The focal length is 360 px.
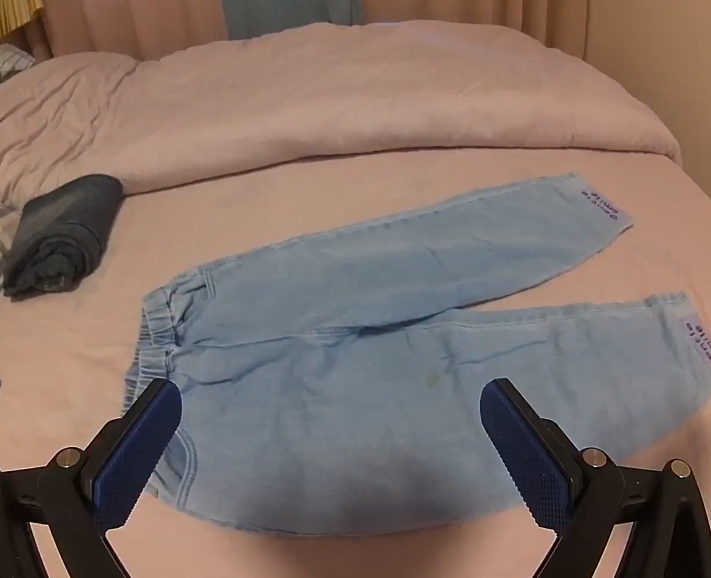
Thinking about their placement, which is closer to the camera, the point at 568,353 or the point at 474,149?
the point at 568,353

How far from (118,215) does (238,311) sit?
377mm

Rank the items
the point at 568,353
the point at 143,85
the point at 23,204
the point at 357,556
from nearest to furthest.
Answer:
the point at 357,556 → the point at 568,353 → the point at 23,204 → the point at 143,85

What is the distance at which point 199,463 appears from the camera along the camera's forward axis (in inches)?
11.57

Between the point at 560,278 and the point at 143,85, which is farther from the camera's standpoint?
the point at 143,85

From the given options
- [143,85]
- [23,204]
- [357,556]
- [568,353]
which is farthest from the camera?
[143,85]

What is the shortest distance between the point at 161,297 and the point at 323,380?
0.252m

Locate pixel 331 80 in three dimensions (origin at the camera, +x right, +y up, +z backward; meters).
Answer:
(-0.048, 0.461, -0.710)

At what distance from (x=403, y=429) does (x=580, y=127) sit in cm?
66.9

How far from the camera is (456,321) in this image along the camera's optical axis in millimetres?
398

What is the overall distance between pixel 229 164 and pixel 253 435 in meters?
0.452

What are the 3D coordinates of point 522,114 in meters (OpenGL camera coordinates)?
(0.320, 0.323, -0.578)

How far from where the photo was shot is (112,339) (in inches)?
15.76

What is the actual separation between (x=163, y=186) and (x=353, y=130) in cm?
36.2

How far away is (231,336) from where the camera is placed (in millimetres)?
395

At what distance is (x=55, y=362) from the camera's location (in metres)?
0.371

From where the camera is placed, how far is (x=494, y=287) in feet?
1.419

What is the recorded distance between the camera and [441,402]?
343mm

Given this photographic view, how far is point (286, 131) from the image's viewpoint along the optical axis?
56.2cm

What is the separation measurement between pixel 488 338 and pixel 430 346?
0.221 ft

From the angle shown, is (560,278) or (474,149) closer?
(560,278)

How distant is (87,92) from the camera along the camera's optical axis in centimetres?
71.8

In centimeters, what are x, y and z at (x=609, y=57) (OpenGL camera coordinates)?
(97.6, 84.0, -89.6)
